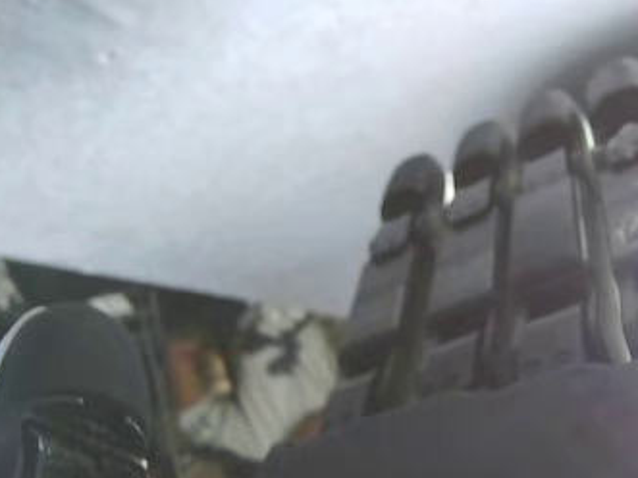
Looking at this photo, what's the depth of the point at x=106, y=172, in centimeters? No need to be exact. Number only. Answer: 31
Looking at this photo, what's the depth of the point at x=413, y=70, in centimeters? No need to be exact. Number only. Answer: 31
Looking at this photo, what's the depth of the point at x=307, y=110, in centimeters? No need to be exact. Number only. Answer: 32
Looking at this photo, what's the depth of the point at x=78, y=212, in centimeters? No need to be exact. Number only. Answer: 34
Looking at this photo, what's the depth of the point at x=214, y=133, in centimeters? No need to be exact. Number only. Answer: 31
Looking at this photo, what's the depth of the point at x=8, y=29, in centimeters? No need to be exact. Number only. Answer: 22
